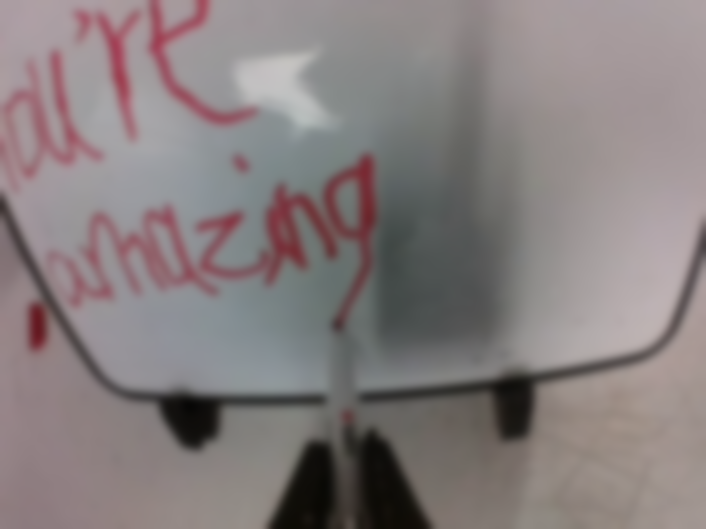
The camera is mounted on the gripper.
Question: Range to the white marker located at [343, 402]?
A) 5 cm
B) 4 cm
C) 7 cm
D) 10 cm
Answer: D

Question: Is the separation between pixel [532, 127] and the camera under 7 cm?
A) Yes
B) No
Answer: B

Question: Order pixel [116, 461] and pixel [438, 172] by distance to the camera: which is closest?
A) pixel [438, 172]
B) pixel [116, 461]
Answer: A

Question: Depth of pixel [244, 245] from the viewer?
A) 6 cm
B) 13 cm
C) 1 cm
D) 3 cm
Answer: B

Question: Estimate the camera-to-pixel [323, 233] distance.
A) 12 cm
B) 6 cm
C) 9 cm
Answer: A

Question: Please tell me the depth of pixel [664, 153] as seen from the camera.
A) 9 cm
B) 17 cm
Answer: A

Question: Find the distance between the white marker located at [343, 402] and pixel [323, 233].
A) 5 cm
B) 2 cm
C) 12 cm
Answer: A

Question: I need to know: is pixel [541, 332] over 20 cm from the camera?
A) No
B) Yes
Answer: A

